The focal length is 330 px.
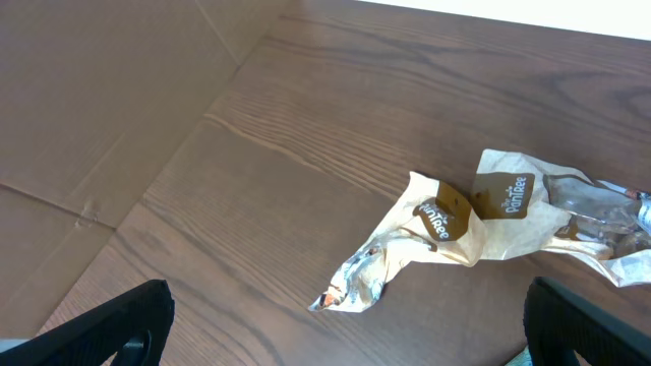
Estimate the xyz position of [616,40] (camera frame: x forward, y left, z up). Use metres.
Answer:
(0.449, -0.397, 0.197)

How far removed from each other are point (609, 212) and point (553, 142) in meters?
0.119

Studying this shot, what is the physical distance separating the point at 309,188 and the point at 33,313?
1.565 feet

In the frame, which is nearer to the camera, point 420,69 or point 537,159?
point 537,159

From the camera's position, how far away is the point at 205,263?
48.8cm

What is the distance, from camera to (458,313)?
36.5cm

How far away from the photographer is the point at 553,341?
79 mm

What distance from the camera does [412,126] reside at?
19.12 inches

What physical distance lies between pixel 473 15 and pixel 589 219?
375 millimetres

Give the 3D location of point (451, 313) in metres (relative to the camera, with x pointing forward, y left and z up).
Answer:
(0.367, -0.138, -0.145)

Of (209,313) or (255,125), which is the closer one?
(209,313)

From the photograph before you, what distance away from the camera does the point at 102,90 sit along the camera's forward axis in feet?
1.563

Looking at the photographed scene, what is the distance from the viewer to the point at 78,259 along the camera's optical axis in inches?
21.13

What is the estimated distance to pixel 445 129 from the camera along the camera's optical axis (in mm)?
468

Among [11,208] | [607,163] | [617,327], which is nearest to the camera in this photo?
[617,327]

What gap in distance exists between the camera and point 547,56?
0.469m

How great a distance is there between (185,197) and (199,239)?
3.41 inches
